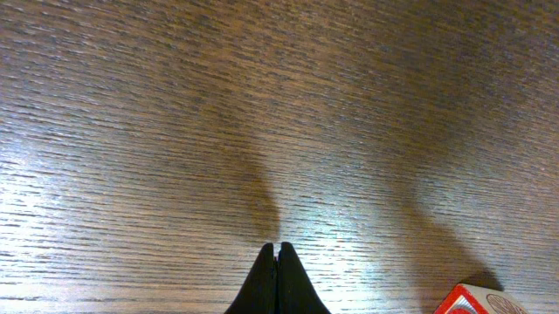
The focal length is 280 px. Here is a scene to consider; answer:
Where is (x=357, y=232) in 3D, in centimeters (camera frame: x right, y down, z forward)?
(2.9, 2.8, 10.7)

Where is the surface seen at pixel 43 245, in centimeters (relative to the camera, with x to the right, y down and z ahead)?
(-7.6, 2.8, 9.0)

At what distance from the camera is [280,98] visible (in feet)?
0.267

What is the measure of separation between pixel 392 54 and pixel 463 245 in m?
0.088

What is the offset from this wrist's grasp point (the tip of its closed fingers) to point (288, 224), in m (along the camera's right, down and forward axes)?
(0.004, -0.010, 0.005)

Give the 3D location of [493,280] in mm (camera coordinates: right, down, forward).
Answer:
(100, 57, 131)

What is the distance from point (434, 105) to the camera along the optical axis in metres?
0.089

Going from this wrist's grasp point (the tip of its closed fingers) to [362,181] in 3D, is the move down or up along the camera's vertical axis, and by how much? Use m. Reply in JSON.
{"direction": "up", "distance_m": 0.025}

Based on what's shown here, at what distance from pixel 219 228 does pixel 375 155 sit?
5.8 centimetres

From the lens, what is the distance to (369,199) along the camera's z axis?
10.1 centimetres

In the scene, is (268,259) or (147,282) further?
(147,282)

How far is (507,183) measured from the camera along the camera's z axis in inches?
4.22

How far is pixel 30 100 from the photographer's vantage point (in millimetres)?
72

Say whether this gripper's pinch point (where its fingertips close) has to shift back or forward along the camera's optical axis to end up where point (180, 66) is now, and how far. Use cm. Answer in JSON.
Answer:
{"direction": "back", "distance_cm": 2.1}

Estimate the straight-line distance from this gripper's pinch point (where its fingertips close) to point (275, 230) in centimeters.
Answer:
1.0

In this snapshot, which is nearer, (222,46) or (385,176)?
(222,46)

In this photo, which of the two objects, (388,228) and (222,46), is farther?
(388,228)

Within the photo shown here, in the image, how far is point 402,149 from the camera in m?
0.094

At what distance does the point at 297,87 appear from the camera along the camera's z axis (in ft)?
0.265

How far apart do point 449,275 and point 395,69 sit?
0.322ft

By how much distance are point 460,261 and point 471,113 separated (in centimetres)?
6.8

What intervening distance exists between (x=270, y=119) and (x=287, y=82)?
1.2 cm

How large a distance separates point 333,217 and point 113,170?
0.073 meters

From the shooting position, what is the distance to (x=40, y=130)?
7.6 cm

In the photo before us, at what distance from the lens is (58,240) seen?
0.296 feet
